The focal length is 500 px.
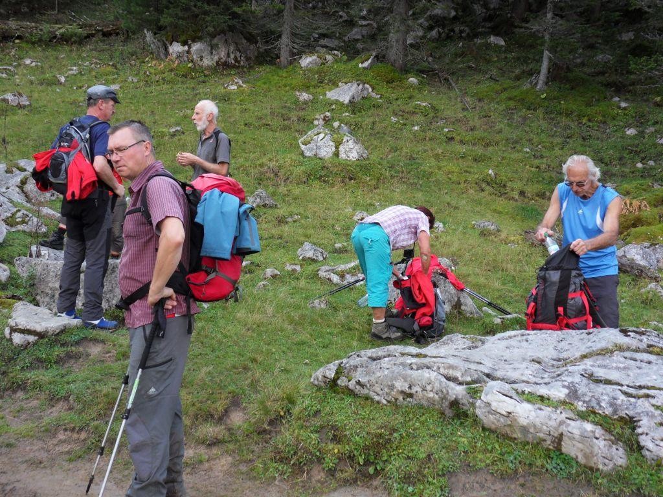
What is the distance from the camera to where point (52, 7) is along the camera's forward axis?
29.4 meters

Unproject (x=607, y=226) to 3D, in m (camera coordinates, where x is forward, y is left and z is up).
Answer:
(4.64, -2.55, 0.21)

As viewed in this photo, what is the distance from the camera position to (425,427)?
3.74 metres

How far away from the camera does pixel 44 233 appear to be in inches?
335

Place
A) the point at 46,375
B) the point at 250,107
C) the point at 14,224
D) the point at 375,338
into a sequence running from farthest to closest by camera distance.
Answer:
the point at 250,107 → the point at 14,224 → the point at 375,338 → the point at 46,375

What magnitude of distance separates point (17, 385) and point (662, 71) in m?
18.4

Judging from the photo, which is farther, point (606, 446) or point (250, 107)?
point (250, 107)

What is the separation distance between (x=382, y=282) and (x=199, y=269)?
3.24 metres

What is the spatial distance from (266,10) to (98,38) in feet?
28.6

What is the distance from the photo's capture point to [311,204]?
1197 centimetres

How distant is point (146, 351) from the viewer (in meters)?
3.01

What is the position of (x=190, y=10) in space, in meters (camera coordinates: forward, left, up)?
(21.06, 5.94, 10.02)

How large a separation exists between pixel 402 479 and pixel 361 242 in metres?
3.12

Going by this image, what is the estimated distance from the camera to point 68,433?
4.32m

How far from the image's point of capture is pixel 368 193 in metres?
13.0

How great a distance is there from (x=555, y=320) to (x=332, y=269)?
4.08m

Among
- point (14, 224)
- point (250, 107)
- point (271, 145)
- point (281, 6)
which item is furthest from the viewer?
point (281, 6)

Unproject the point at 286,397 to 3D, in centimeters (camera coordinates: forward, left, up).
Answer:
(445, 40, -132)

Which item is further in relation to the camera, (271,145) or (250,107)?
(250,107)

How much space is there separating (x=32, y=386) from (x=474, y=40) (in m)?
27.7

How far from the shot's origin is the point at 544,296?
5.00 metres

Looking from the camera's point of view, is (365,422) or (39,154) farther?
(39,154)

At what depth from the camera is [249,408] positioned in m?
4.57
